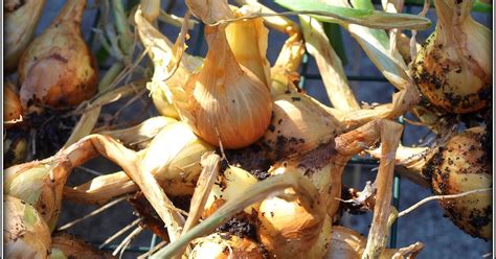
So how far is the onion seen at (225, 97) from the brown stalk seen at (135, 175)? Reply in plain English.
Roughly 9.4 cm in a straight line.
What depth would a depth sensor at the camera report for the onion seen at (225, 97)? Reply in plain English.
It's roughly 98.3 cm from the lens.
the camera and pixel (433, 72) less than 50 cm apart? (Y/N)
N
Could you estimate how far the brown stalk seen at (135, 175) is from the camera? Reply in plain English.
That's 100.5 cm.
Given pixel (260, 102) and pixel (92, 99), return the one farther from the camera. Reply in plain English.
My answer is pixel (92, 99).
